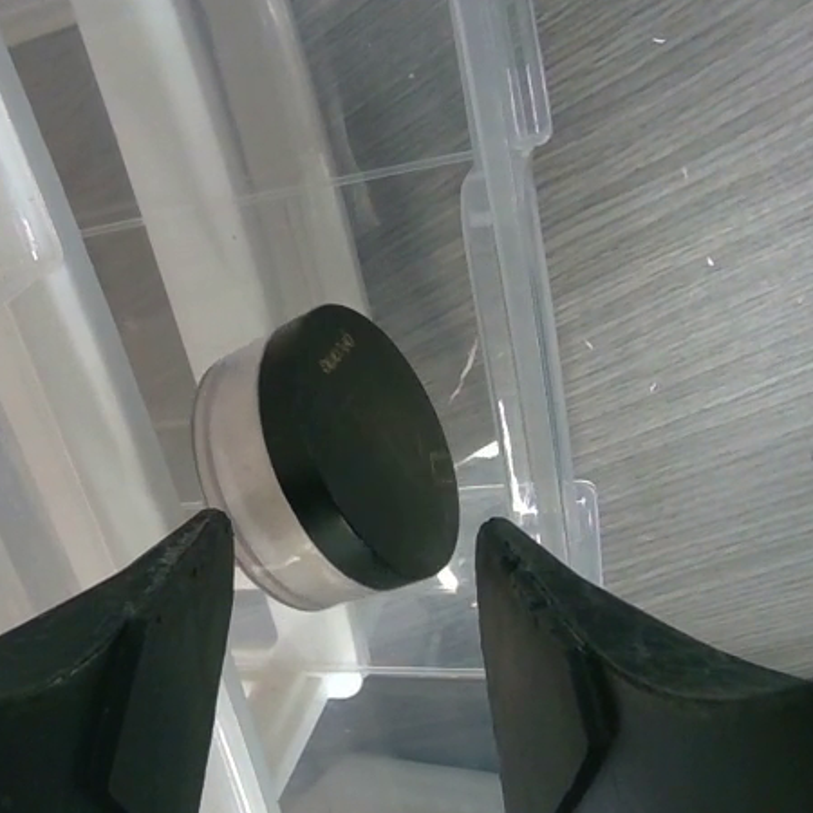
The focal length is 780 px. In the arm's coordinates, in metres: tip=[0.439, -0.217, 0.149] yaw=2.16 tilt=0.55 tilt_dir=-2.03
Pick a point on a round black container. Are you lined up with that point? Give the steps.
Round black container: pixel (324, 465)
Where the gripper would land: (356, 514)
Gap right in the picture: about -0.007 m
Gap up in the picture: about 0.009 m
Picture right, in the arm's axes = (cos(yaw), sin(yaw)) = (cos(2.16), sin(2.16)) = (-0.556, 0.831)
Picture up, in the arm's axes = (-sin(yaw), cos(yaw)) = (-0.831, -0.556)
Move = gap right * picture right + gap up * picture up = -0.007 * (-0.556, 0.831) + 0.009 * (-0.831, -0.556) = (-0.004, -0.011) m
Target = tip + move = (0.439, -0.217) + (-0.004, -0.011) = (0.435, -0.228) m
Distance to move = sqrt((-0.004)^2 + (-0.011)^2) = 0.012 m
Lined up (within 0.02 m)? 0.012 < 0.02, so yes
